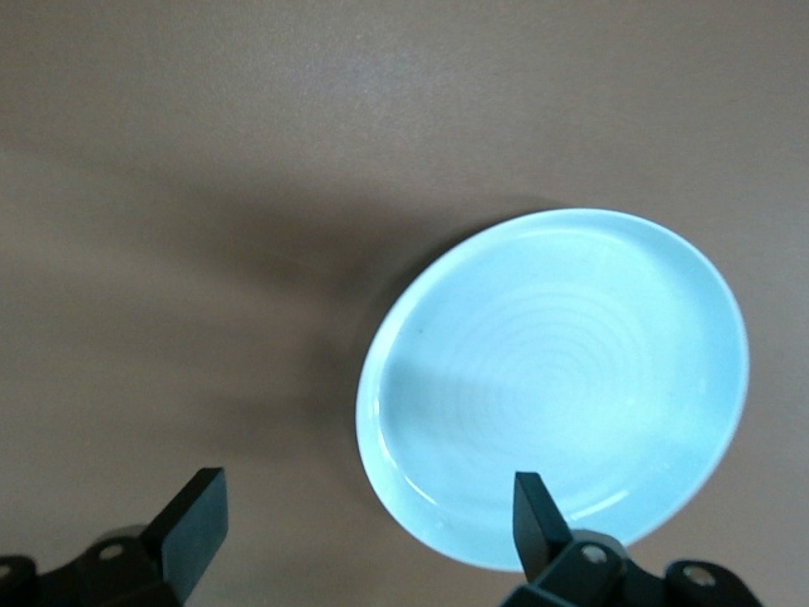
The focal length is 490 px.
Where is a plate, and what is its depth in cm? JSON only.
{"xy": [558, 378], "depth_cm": 23.7}
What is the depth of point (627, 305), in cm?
22.9
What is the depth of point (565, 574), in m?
0.098
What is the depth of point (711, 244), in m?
0.228
